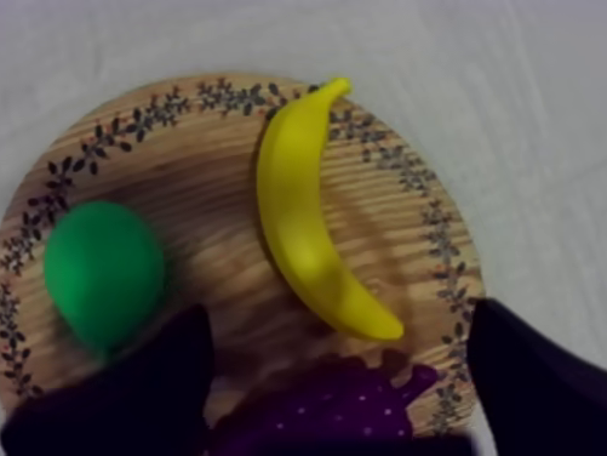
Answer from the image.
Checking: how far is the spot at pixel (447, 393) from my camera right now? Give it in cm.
29.0

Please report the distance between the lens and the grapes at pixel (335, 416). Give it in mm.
238

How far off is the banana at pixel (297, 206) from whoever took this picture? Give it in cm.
25.0

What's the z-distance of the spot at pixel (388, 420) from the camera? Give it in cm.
23.7

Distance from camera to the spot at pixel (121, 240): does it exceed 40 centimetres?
no

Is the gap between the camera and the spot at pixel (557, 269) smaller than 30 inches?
yes

